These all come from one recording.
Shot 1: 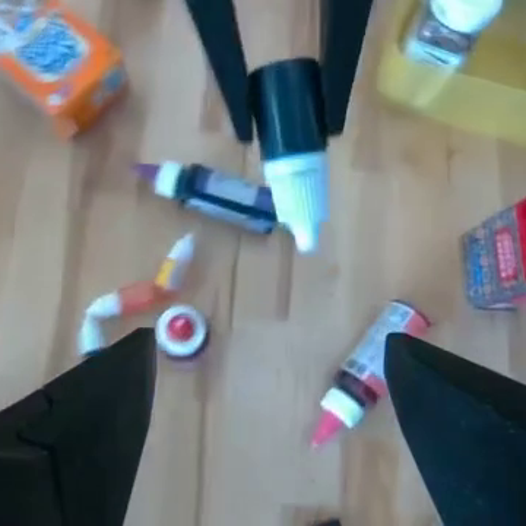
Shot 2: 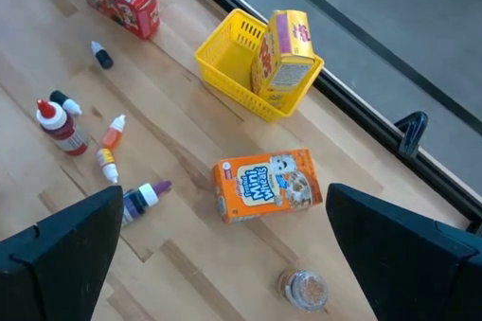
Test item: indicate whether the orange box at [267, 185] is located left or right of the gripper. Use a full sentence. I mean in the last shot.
The orange box at [267, 185] is positioned to the gripper's right.

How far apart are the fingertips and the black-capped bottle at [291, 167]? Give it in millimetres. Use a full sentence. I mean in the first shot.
The black-capped bottle at [291, 167] is located 46 millimetres from the end effector's fingertips.

